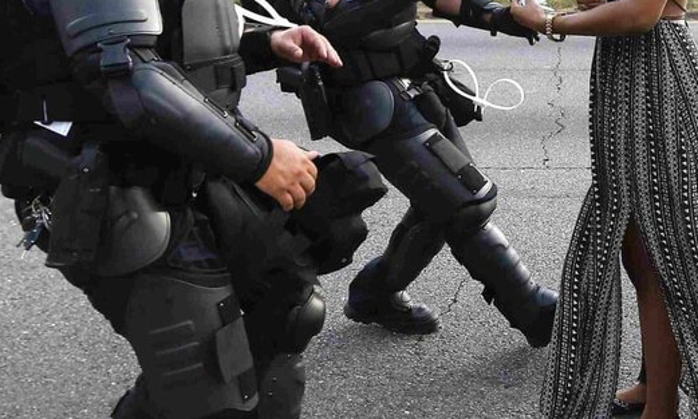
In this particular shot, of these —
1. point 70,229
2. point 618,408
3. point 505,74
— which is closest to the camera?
point 70,229

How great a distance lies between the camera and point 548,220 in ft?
16.0

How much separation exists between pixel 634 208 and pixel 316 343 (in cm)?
145

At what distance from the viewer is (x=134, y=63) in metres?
1.91

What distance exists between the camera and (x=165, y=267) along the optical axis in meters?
2.14

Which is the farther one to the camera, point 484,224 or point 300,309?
point 484,224

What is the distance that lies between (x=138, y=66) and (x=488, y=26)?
1676mm

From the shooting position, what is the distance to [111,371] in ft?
11.2

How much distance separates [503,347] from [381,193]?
5.34 feet

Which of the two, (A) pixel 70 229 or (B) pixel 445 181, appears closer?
(A) pixel 70 229

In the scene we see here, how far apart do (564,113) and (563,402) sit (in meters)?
4.86

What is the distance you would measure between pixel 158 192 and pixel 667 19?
1.34m

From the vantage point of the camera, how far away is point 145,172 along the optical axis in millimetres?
2128

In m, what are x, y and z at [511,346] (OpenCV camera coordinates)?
(0.57, 0.47, 3.58)

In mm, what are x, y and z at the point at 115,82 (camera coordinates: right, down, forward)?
(-436, -240, 1918)

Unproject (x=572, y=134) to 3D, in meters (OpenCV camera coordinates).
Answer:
(1.49, -0.50, 6.69)

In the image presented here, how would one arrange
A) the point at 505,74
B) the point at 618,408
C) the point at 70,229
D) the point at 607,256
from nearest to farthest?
the point at 70,229 → the point at 607,256 → the point at 618,408 → the point at 505,74

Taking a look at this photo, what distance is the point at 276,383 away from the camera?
239 centimetres

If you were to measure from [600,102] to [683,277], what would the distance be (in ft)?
1.62

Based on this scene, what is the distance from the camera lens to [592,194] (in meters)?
2.66

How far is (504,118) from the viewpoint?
7195mm

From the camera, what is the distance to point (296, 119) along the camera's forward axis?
7.36m

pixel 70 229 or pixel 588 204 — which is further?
pixel 588 204
